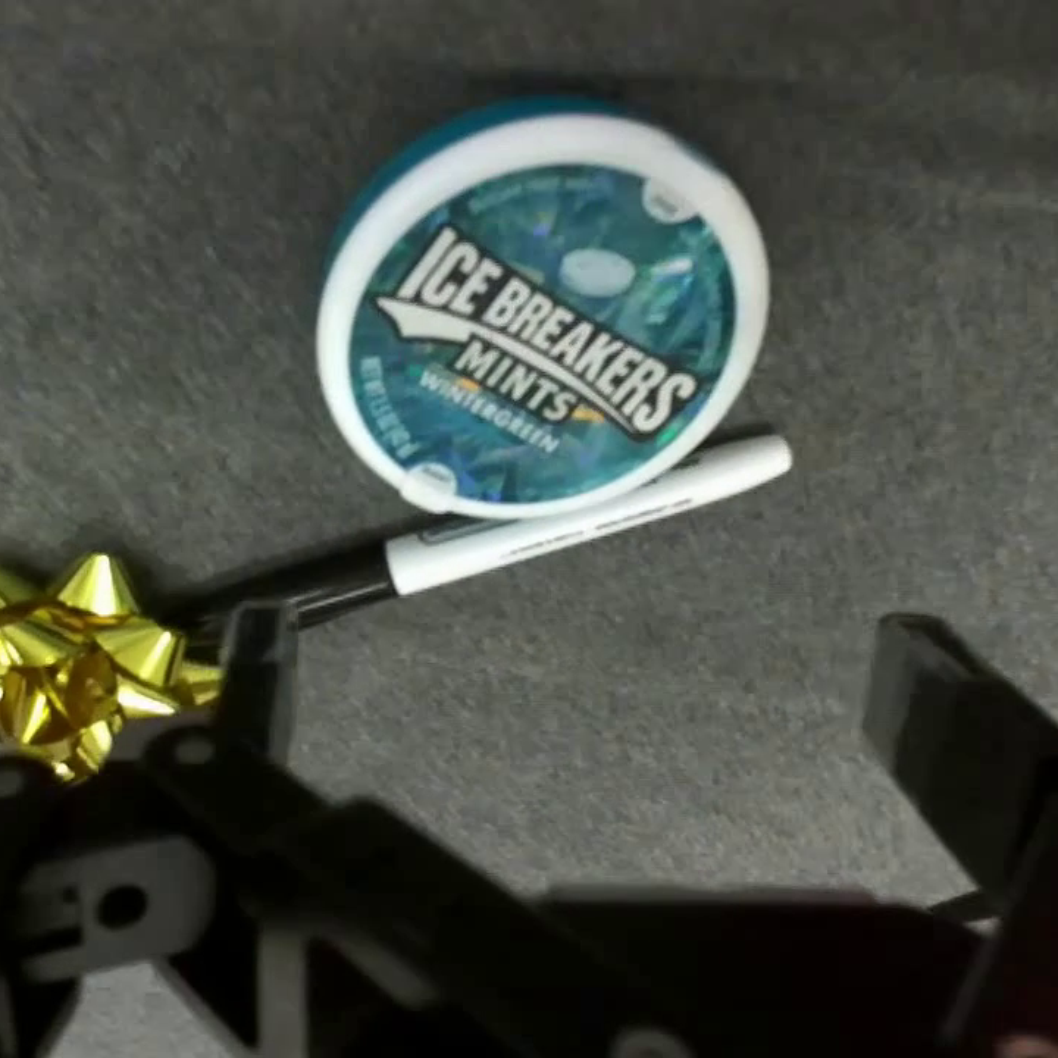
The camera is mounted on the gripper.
<question>How wide is the round white-and-blue mint tin where the fingers would close on it? (Unit: meters)</question>
<answer>0.076 meters</answer>
<question>How far does the camera sit from the gold bow? (Unit: meters)</question>
<answer>0.230 meters</answer>
<question>Measure the white pen at (382, 570) to the gold bow at (81, 666), straight line. (Unit: meters)</question>
<answer>0.068 meters</answer>
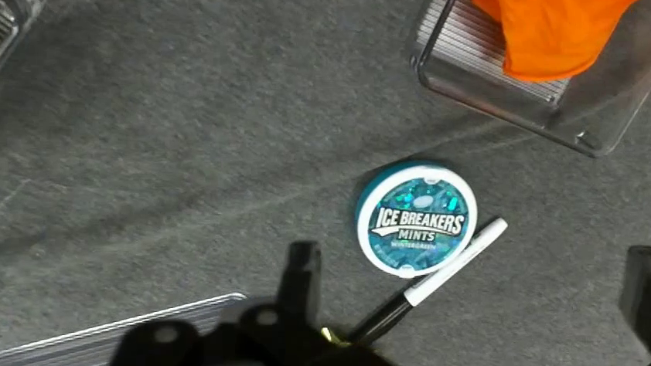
<question>How far does the camera sit from the white pen? (Unit: meters)</question>
<answer>0.405 meters</answer>
<question>Measure the round white-and-blue mint tin at (417, 206) to the white pen at (380, 322), straight line. (Unit: meters)</question>
<answer>0.100 meters</answer>
